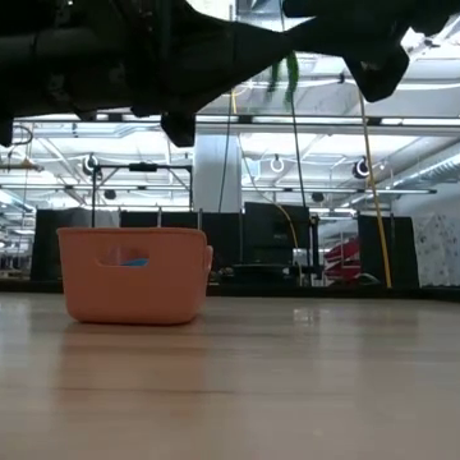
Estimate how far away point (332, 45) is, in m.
0.286
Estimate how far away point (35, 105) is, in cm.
28.5
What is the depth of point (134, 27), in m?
0.234
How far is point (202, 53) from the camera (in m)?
0.249
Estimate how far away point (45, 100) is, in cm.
27.9
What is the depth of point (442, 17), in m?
0.272
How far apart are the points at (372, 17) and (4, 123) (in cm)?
27.3
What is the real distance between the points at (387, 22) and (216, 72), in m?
0.142
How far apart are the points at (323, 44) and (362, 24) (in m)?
0.033
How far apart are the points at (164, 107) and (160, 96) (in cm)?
1.3
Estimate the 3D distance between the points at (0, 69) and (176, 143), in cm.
14.0
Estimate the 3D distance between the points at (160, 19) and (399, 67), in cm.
19.8
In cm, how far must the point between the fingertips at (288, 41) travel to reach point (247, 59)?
2.9
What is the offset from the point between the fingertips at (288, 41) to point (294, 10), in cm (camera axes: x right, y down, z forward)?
0.8, -2.6, 1.4
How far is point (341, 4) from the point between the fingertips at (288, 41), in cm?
4.1
